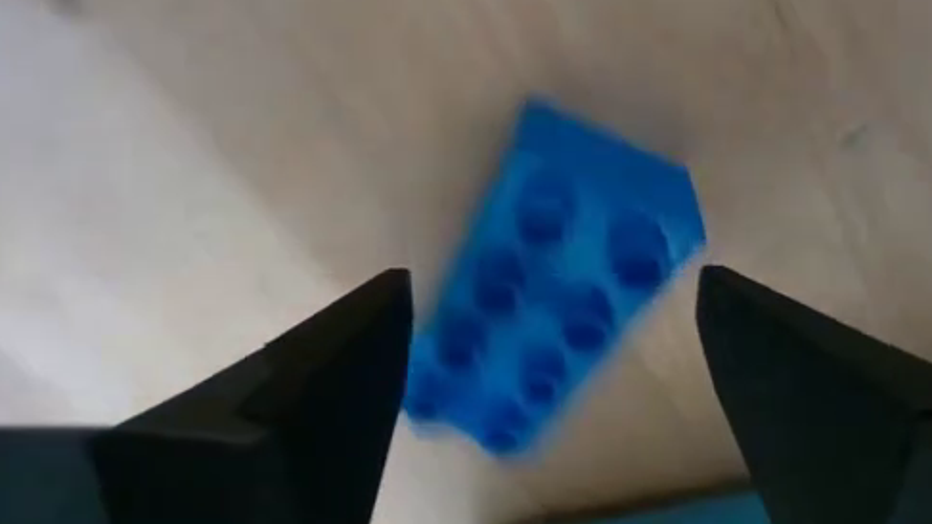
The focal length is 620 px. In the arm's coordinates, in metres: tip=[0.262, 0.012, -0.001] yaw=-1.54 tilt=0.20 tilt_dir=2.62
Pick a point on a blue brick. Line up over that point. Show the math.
Blue brick: at (555, 276)
Going straight down, the gripper lands at: (562, 303)
Error right in the image: about -0.002 m
Error up in the image: about 0.013 m
Image right, in the arm's axes = (cos(yaw), sin(yaw)) = (cos(-1.54), sin(-1.54)) = (0.031, -1.000)
Image up, in the arm's axes = (-sin(yaw), cos(yaw)) = (1.000, 0.031)
Move = error right * image right + error up * image up = -0.002 * (0.031, -1.000) + 0.013 * (1.000, 0.031) = (0.013, 0.002) m
Target = tip + move = (0.262, 0.012) + (0.013, 0.002) = (0.275, 0.014) m
Length of the move = sqrt(0.013^2 + 0.002^2) = 0.013 m
Lined up before moving (within 0.02 m)? 0.013 < 0.02, so yes
